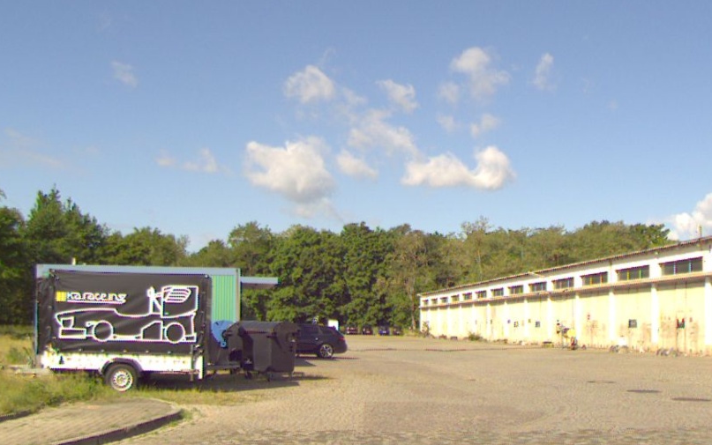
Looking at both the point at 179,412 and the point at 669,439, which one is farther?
the point at 179,412

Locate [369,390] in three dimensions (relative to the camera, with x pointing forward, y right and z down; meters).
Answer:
(17.45, 0.26, 3.31)

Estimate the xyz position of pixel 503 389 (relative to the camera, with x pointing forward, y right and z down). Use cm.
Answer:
(1867, 322, 350)

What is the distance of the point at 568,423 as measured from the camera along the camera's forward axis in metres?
12.2

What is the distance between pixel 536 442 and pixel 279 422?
392cm

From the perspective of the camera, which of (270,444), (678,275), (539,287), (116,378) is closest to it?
(270,444)

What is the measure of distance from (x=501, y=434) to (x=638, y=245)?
135 ft

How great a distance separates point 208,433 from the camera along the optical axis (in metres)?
10.9

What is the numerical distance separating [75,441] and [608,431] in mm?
6937

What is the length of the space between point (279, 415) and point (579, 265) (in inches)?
1935

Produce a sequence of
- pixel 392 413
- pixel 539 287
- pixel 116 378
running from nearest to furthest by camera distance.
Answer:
pixel 392 413
pixel 116 378
pixel 539 287

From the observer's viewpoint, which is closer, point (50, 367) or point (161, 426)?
point (161, 426)

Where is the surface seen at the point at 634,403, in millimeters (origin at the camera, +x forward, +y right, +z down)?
(15406, 5024, 3129)

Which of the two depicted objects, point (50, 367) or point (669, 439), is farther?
point (50, 367)

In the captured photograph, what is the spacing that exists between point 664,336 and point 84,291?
37.1 m

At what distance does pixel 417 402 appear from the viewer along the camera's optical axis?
49.4 ft

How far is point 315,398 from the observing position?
50.7 ft

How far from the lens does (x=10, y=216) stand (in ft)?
249

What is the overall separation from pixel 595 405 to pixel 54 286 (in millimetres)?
10527

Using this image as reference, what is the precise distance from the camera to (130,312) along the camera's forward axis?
56.9 ft

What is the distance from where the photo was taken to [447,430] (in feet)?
38.8

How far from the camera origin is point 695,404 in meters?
15.2

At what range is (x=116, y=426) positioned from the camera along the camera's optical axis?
38.0ft
